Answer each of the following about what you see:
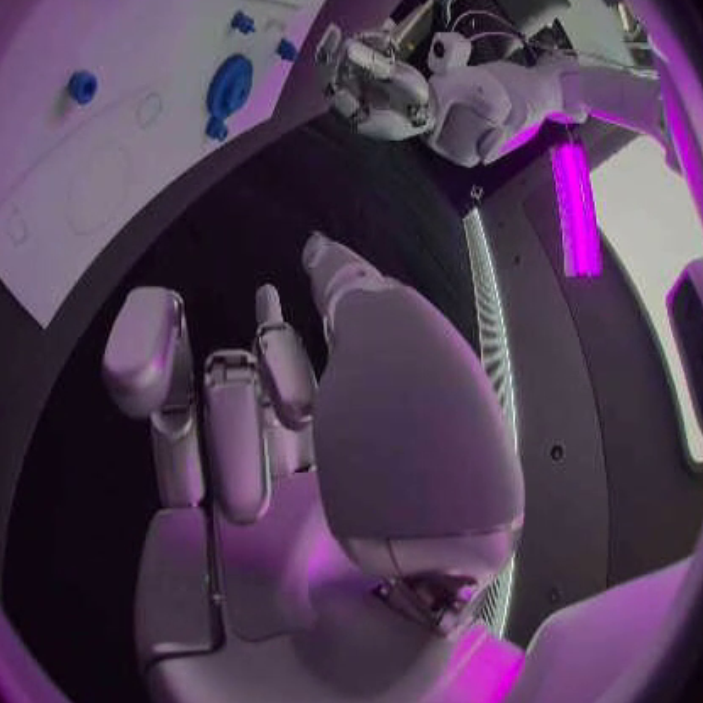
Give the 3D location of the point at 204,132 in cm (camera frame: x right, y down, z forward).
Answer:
(-15.9, -19.5, 17.4)

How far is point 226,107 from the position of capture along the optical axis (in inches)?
6.30

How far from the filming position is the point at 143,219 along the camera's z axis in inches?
6.86

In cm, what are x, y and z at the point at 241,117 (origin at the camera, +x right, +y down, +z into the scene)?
(-14.2, -25.2, 22.1)

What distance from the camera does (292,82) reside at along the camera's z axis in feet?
0.91

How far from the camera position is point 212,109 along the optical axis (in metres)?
0.15

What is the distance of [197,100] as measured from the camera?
131 mm

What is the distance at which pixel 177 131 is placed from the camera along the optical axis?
13.4cm

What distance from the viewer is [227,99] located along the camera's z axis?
0.501 ft

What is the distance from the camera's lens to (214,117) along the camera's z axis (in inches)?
6.58

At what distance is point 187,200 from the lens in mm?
245
